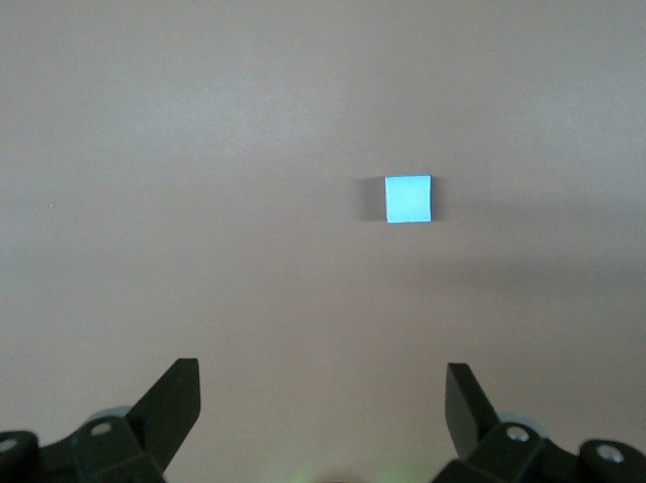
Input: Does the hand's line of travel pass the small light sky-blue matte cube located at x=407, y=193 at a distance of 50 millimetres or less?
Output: nope
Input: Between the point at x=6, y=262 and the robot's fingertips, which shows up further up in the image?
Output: the point at x=6, y=262
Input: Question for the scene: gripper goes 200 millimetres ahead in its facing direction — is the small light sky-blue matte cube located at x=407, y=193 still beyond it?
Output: yep
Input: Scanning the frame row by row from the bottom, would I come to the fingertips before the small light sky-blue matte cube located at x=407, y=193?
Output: yep
